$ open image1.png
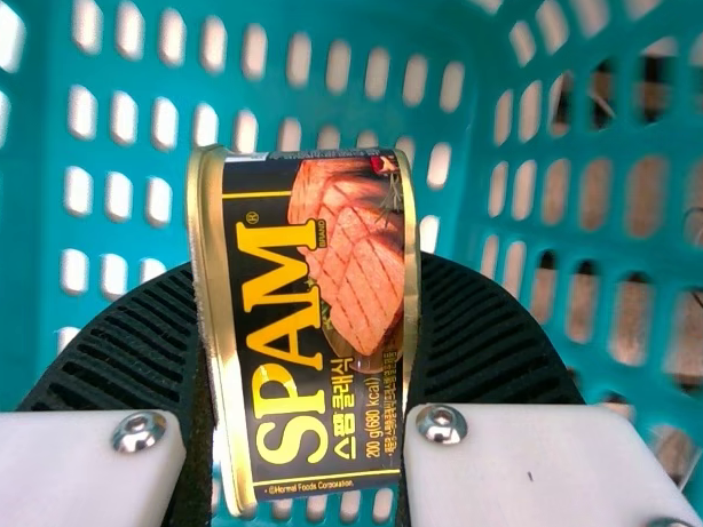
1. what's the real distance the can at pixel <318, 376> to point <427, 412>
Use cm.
3.8 centimetres
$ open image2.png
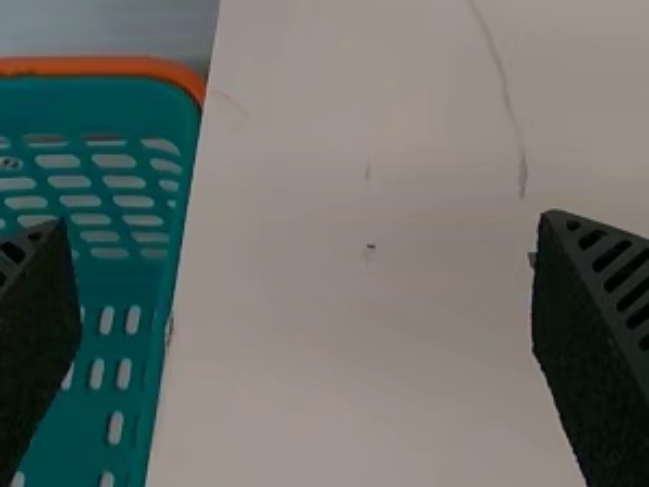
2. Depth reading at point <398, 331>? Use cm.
29.1 centimetres
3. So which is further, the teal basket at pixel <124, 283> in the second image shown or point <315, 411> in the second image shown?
the teal basket at pixel <124, 283> in the second image shown
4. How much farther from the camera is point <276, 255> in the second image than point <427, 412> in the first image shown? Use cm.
24.1 centimetres
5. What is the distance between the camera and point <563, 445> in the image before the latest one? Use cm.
6.6 centimetres
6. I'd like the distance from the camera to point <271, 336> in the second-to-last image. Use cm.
9.8 centimetres
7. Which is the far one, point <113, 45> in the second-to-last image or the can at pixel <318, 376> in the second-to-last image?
point <113, 45> in the second-to-last image
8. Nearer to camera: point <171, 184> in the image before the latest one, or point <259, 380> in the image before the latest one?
point <259, 380> in the image before the latest one
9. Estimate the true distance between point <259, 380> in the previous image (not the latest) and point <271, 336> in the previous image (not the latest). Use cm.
1.0 centimetres
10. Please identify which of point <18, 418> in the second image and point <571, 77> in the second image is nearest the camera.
point <18, 418> in the second image
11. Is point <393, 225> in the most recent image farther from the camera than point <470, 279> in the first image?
yes
